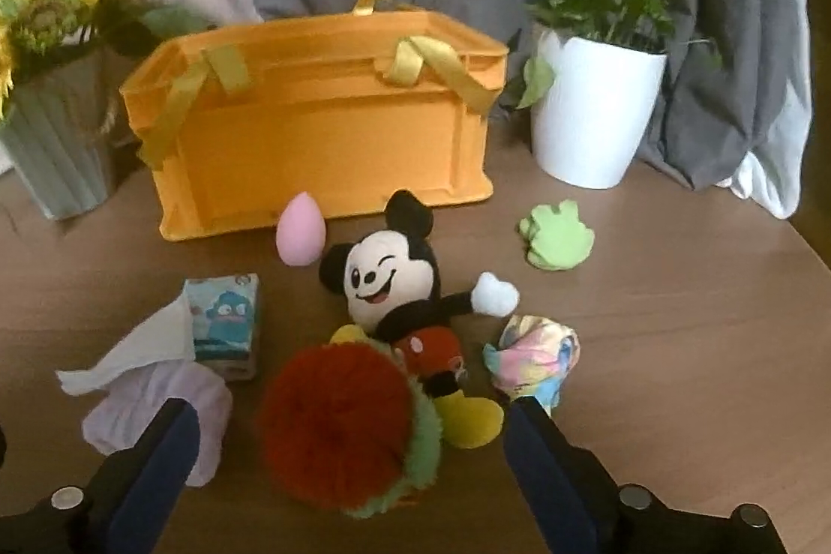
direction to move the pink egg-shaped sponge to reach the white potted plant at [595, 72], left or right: right
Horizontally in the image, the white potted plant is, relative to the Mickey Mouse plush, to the right.
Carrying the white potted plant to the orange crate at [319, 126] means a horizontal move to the left in the frame.
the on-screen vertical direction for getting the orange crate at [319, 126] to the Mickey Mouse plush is down
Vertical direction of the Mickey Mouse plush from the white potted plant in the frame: down
